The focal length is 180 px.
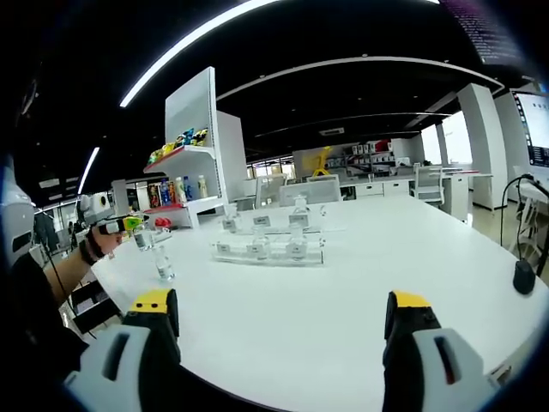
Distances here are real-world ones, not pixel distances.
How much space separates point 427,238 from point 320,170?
247.1cm

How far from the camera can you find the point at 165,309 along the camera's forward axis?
0.072 metres

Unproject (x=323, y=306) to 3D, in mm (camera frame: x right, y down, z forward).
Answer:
(69, 165, 260)

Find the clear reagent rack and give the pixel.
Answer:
(270, 254)

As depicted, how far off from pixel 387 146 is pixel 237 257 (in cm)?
668.0

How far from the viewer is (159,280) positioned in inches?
15.58

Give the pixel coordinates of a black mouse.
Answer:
(524, 277)

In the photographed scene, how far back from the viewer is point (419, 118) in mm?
4256

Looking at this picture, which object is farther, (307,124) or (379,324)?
(307,124)

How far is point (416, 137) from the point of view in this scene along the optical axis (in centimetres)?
499.1

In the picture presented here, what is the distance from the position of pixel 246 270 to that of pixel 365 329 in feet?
1.056

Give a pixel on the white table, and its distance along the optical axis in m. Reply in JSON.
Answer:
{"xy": [360, 283], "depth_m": 0.300}

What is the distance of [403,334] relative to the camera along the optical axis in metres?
0.053

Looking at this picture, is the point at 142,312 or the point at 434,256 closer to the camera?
the point at 142,312

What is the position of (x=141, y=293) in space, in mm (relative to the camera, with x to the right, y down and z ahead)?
(-356, 221, 316)

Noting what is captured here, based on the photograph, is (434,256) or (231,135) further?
(231,135)

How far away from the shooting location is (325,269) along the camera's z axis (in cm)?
38.0

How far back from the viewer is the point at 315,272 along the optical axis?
37.8cm

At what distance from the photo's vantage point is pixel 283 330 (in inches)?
8.74

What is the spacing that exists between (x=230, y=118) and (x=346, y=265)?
3.935 meters

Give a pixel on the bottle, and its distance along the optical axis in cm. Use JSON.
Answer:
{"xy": [142, 238], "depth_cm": 31.6}
